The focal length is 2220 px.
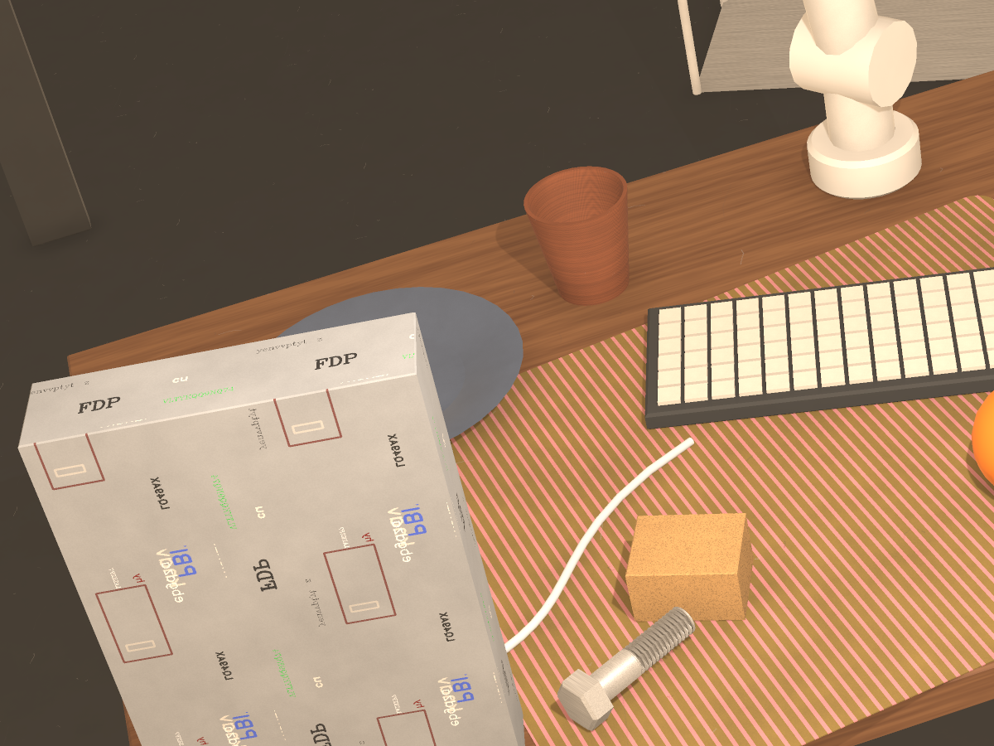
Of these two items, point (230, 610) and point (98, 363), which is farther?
point (98, 363)

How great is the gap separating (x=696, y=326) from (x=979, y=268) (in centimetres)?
20.8

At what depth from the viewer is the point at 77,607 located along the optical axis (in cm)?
251.5

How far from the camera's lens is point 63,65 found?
11.932ft

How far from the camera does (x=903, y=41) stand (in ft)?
5.503

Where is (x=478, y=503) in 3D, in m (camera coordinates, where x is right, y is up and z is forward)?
(-0.013, -0.090, 1.522)

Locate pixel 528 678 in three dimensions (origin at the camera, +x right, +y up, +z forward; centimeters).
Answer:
(1.9, -19.0, 137.6)

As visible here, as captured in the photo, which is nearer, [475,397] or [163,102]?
[475,397]

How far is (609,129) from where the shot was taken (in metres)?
3.128

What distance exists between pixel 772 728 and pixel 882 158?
566 mm

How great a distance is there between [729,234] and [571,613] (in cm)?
42.7

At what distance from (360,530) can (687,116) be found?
200.5 centimetres

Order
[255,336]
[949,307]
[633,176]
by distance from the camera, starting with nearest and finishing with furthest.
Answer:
1. [949,307]
2. [255,336]
3. [633,176]

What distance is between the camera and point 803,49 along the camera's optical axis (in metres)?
1.688

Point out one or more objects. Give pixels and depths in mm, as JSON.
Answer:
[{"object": "box", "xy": [690, 566], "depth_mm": 1369}, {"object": "cup", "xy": [582, 232], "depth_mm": 1634}]

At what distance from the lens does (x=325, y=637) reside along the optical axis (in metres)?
1.234

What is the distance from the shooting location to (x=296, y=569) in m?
1.204

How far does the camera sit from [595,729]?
4.364 feet
